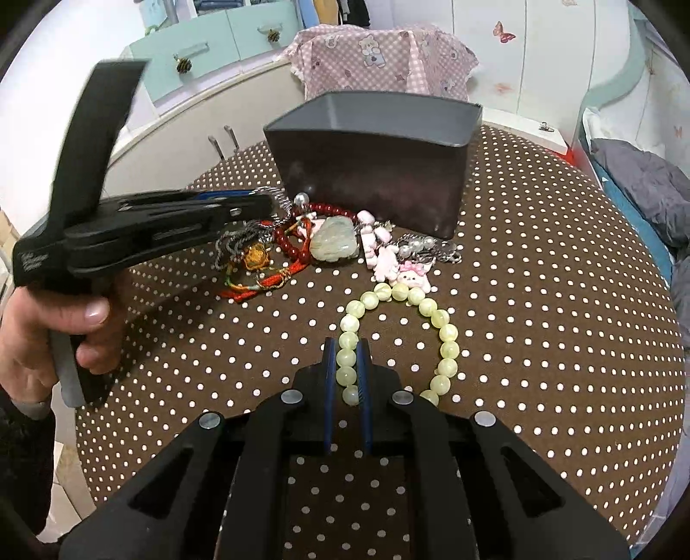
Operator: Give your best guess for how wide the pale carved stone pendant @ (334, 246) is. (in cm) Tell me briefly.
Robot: The true width of the pale carved stone pendant @ (334, 246) is 2.8 cm.
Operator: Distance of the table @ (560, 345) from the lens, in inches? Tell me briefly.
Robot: The distance from the camera to the table @ (560, 345) is 4.3 in.
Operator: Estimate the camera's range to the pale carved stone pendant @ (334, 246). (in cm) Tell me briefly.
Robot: Looking through the camera, the pale carved stone pendant @ (334, 246) is about 15.7 cm away.
